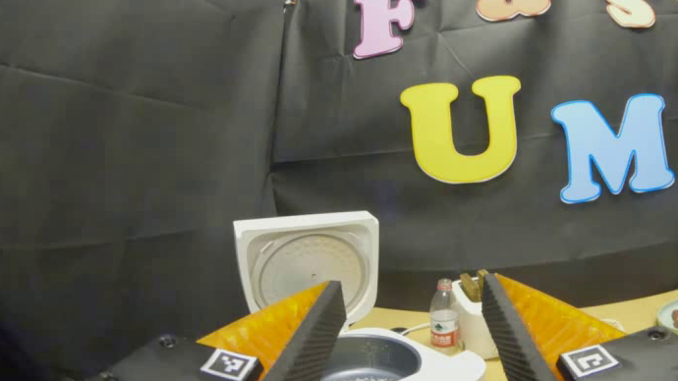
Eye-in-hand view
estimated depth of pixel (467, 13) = 79.7 cm
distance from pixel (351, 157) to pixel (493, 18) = 69.7 cm
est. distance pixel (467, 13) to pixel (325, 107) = 61.7 cm
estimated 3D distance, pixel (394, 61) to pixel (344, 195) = 53.2 cm
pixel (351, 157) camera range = 100.9 cm
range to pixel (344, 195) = 102.0 cm
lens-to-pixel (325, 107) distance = 107.6 cm
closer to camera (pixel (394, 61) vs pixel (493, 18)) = Pixel (493, 18)
